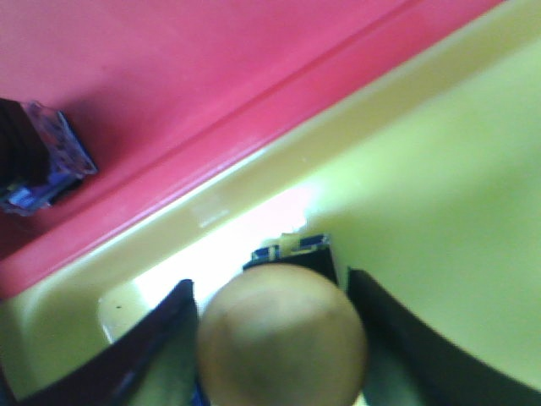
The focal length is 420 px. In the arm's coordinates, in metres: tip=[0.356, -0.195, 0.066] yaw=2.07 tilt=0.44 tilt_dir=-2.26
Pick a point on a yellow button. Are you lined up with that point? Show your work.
Yellow button: pixel (284, 338)
Where the gripper would land: (278, 307)
Offset right in the picture ~ 0.005 m
Offset up in the picture ~ -0.001 m
Picture right, in the arm's axes = (cos(yaw), sin(yaw)) = (cos(2.07), sin(2.07)) = (-0.479, 0.878)
Picture up, in the arm's axes = (-sin(yaw), cos(yaw)) = (-0.878, -0.479)
Move = offset right * picture right + offset up * picture up = 0.005 * (-0.479, 0.878) + (-0.001) * (-0.878, -0.479) = (-0.002, 0.005) m
New position = tip + move = (0.356, -0.195) + (-0.002, 0.005) = (0.354, -0.190) m
Distance to move = sqrt((-0.002)**2 + 0.005**2) = 0.005 m
Lined up (within 0.02 m)? 0.005 < 0.02, so yes
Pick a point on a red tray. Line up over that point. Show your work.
Red tray: pixel (169, 76)
Where the gripper would land: (278, 307)
Offset right in the picture ~ -0.052 m
Offset up in the picture ~ 0.085 m
Picture right, in the arm's axes = (cos(yaw), sin(yaw)) = (cos(2.07), sin(2.07)) = (-0.479, 0.878)
Picture up, in the arm's axes = (-sin(yaw), cos(yaw)) = (-0.878, -0.479)
Move = offset right * picture right + offset up * picture up = -0.052 * (-0.479, 0.878) + 0.085 * (-0.878, -0.479) = (-0.050, -0.086) m
New position = tip + move = (0.356, -0.195) + (-0.050, -0.086) = (0.306, -0.281) m
Distance to move = sqrt((-0.050)**2 + (-0.086)**2) = 0.099 m
Lined up before the move (within 0.02 m)? 0.099 >= 0.02, so no
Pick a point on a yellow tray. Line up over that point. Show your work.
Yellow tray: pixel (439, 169)
Where the gripper would land: (278, 307)
Offset right in the picture ~ 0.055 m
Offset up in the picture ~ 0.042 m
Picture right, in the arm's axes = (cos(yaw), sin(yaw)) = (cos(2.07), sin(2.07)) = (-0.479, 0.878)
Picture up, in the arm's axes = (-sin(yaw), cos(yaw)) = (-0.878, -0.479)
Move = offset right * picture right + offset up * picture up = 0.055 * (-0.479, 0.878) + 0.042 * (-0.878, -0.479) = (-0.063, 0.028) m
New position = tip + move = (0.356, -0.195) + (-0.063, 0.028) = (0.293, -0.167) m
Distance to move = sqrt((-0.063)**2 + 0.028**2) = 0.069 m
Lined up before the move (within 0.02 m)? 0.069 >= 0.02, so no
